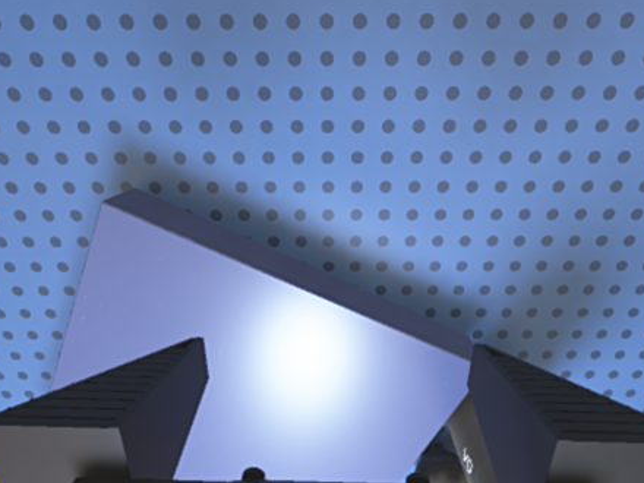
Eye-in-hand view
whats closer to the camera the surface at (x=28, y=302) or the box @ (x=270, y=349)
box @ (x=270, y=349)
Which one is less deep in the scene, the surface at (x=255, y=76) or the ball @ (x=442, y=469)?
surface at (x=255, y=76)
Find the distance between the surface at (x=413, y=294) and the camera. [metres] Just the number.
0.237
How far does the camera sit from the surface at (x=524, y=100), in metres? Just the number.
0.197
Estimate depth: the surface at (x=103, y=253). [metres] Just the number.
0.197
